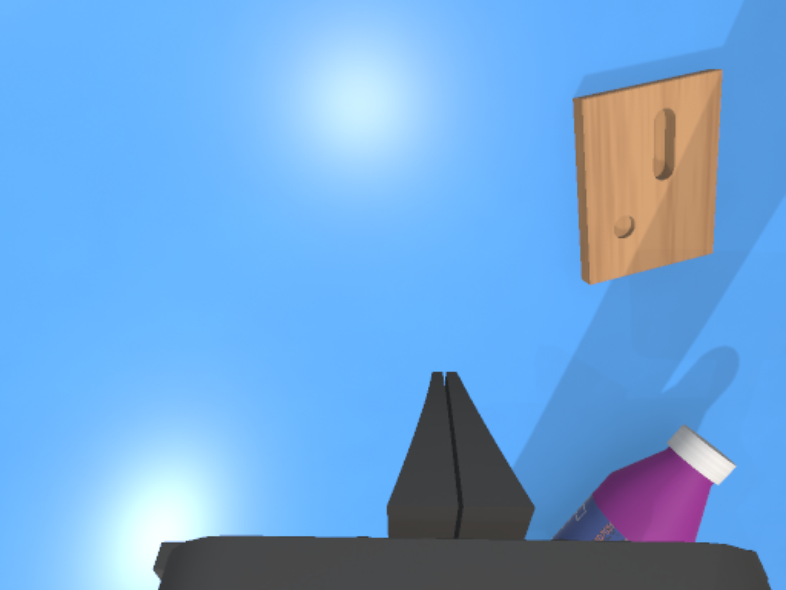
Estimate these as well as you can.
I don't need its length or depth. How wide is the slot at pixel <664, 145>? roughly 1.0cm
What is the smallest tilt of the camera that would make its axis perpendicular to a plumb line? roughly 66°
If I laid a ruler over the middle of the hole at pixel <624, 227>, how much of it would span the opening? roughly 1.1cm
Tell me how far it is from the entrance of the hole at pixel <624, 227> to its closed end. roughly 0.3cm
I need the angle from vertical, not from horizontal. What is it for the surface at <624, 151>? roughly 90°
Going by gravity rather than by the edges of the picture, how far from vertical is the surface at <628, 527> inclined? roughly 34°
